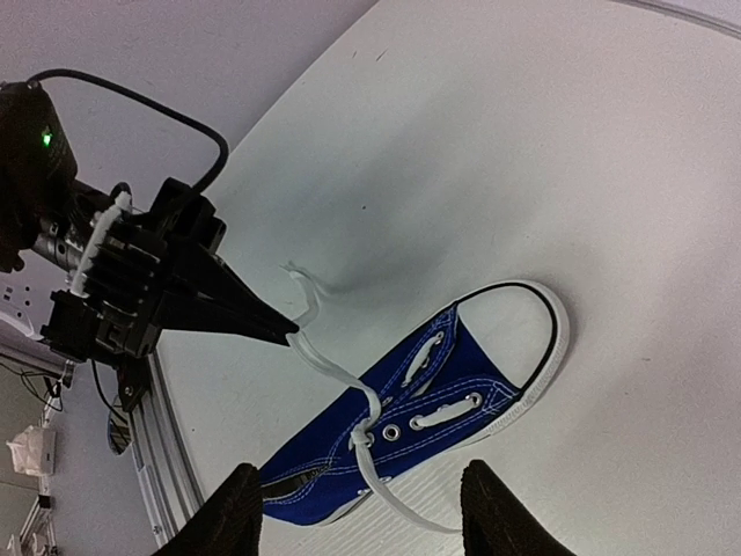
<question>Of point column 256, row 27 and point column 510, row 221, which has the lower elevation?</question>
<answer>point column 510, row 221</answer>
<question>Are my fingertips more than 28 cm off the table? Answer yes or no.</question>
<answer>no</answer>
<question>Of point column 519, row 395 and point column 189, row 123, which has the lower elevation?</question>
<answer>point column 519, row 395</answer>
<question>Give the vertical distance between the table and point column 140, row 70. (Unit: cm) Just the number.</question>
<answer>20.3</answer>
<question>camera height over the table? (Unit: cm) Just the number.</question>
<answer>26.2</answer>
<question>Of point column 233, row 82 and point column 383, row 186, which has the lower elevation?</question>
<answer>point column 383, row 186</answer>
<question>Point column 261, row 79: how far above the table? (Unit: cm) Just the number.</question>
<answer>4.0</answer>
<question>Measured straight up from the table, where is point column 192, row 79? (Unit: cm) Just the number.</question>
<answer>12.8</answer>
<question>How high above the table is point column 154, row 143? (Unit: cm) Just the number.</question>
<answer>10.9</answer>
